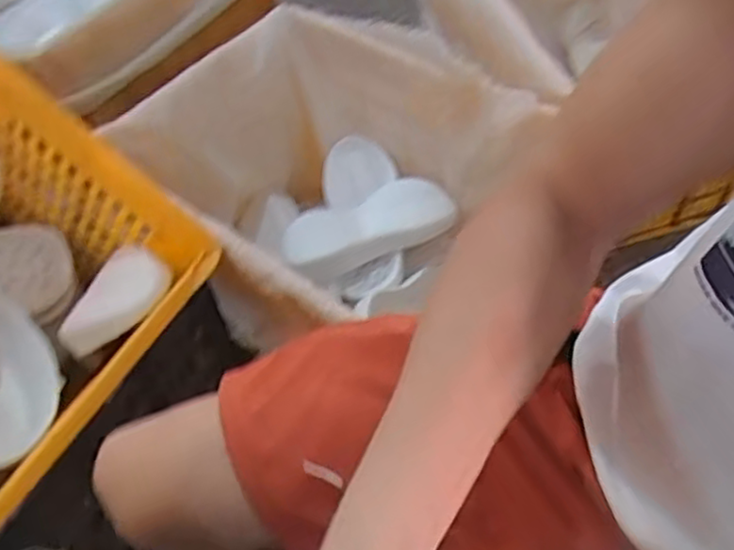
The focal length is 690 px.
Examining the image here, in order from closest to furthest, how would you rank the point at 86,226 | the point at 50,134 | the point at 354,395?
the point at 354,395 < the point at 50,134 < the point at 86,226

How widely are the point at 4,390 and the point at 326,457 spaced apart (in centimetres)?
47.7

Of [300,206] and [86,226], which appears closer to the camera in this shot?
[86,226]

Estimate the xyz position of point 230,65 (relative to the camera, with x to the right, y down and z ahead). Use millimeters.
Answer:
(-229, -351, 1156)

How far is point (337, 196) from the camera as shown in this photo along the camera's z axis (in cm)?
133.7

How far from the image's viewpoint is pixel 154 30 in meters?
1.449

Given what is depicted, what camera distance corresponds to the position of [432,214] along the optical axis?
1199 mm

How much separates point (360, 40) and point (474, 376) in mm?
981

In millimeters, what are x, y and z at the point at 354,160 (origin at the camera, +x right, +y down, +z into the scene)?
(-24, -223, 1343)

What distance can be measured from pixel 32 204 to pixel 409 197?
0.595 meters

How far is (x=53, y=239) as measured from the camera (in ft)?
3.006

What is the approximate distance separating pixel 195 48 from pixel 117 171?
0.846 meters

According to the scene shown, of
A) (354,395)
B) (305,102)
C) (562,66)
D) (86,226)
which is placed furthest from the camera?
(562,66)

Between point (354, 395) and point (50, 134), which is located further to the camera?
point (50, 134)

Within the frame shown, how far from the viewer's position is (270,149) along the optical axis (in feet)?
4.176

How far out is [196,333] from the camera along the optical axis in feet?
3.022

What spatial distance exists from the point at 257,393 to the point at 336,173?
33.85 inches

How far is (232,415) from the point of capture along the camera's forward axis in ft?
1.669

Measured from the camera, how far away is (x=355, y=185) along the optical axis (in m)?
1.352

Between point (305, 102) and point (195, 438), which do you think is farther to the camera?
point (305, 102)

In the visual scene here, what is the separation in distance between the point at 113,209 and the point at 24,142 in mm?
118

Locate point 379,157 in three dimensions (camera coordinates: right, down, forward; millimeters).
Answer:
(24, -231, 1361)

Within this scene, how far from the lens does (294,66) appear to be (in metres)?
1.230
